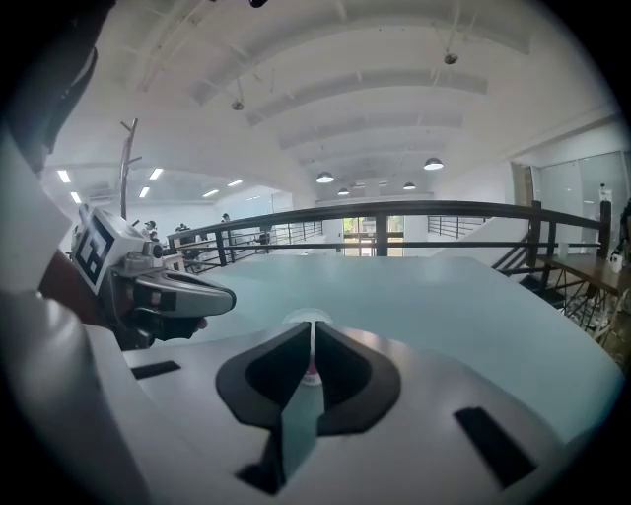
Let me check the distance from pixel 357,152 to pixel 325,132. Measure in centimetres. ~148 cm
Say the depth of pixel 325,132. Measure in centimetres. Maybe 391 cm.
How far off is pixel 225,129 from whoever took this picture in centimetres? 268 cm.
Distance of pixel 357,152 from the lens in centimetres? Roughly 476 cm.
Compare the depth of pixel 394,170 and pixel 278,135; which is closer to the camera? Pixel 278,135 is nearer the lens.
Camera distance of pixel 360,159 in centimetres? Its depth is about 516 cm.
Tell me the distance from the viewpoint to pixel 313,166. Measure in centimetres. Somewhere near 573 cm.
